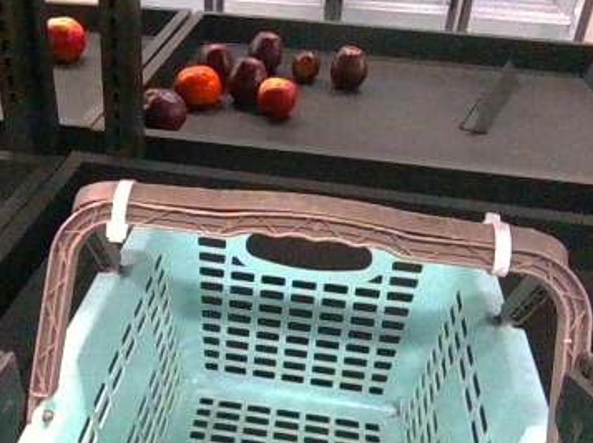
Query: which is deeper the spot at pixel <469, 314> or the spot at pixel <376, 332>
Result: That would be the spot at pixel <376, 332>.
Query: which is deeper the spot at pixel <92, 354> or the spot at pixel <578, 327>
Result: That would be the spot at pixel <92, 354>.
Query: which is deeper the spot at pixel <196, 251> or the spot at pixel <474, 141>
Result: That would be the spot at pixel <474, 141>.
